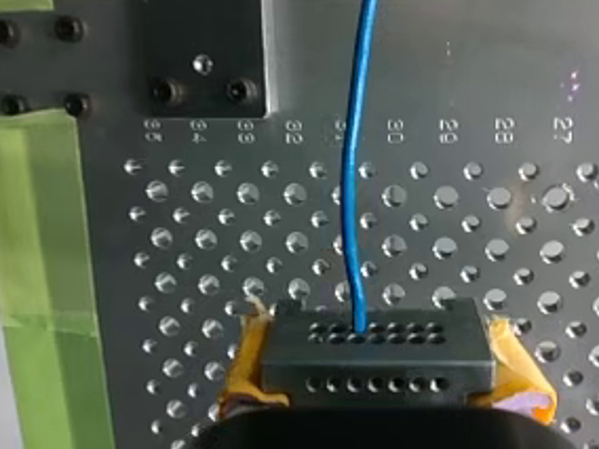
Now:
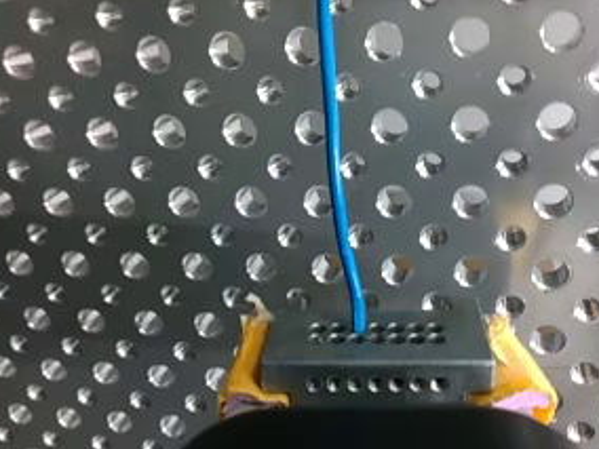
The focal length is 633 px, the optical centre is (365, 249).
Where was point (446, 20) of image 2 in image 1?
[591, 295]
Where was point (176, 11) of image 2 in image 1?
[415, 272]
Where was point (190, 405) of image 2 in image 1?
out of view
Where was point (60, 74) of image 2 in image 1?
[325, 300]
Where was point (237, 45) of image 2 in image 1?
[452, 295]
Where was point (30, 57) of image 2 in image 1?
[307, 288]
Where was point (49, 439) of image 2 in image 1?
out of view
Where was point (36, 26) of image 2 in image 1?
[317, 270]
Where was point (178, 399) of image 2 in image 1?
out of view
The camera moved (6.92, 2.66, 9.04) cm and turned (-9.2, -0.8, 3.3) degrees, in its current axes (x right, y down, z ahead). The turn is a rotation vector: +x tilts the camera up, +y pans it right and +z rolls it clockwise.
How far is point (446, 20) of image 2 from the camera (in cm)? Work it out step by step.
Same point in image 1: (591, 295)
Lens distortion: small
With the camera's turn undone = (591, 295) rotated by (9.2, 0.8, -3.3) degrees = (601, 180)
Shift in y = 180 - 20 = 160 px
Pixels from centre = 180 - 249 = -69 px
Depth = (focal length · move down - pixels from centre · move ahead) / shift = (633 · 2.66 - (-69) · 9.04) / 160 = (1683.78 - (-623.76)) / 160 = 2307.54 / 160 = 14.4 cm
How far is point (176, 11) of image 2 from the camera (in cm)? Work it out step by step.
Same point in image 1: (415, 272)
Lens distortion: small
With the camera's turn undone = (415, 272) rotated by (9.2, 0.8, -3.3) degrees = (423, 167)
Shift in x = 423 - 176 = 247 px
Pixels from centre = 423 - 365 = 58 px
Depth = (focal length · move right - pixels from centre · move ahead) / shift = (633 · 6.92 - 58 · 9.04) / 247 = (4380.36 - 524.32) / 247 = 3856.04 / 247 = 15.6 cm
